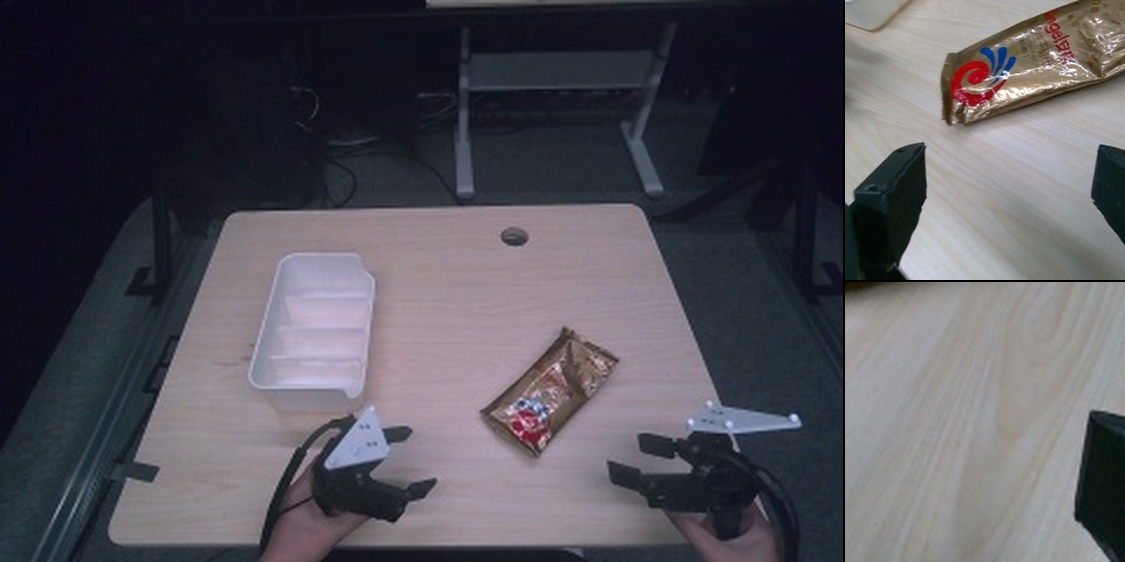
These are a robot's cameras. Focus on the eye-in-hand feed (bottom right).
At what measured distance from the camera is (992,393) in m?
0.187

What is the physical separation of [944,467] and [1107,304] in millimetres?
110

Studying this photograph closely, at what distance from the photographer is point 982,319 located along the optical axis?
210 millimetres

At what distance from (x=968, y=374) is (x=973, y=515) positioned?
5.6cm

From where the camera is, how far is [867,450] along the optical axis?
0.161 m

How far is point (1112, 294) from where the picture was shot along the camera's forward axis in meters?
0.234

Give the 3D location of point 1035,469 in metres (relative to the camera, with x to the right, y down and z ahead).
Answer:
(0.015, 0.015, 0.171)

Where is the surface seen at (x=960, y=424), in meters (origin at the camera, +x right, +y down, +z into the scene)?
(-0.009, 0.001, 0.176)

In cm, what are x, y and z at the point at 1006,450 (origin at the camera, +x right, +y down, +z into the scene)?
(0.6, 0.9, 17.3)

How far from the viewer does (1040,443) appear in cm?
17.8

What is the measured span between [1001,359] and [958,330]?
2.1cm

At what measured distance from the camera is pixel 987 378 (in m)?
0.191

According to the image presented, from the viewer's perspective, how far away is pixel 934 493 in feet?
0.517

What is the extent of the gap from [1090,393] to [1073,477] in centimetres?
3.8

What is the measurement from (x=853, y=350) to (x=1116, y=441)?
12.1 centimetres

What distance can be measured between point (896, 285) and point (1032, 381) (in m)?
0.070

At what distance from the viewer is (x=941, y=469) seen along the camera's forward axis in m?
0.163

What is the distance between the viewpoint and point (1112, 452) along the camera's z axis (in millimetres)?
92
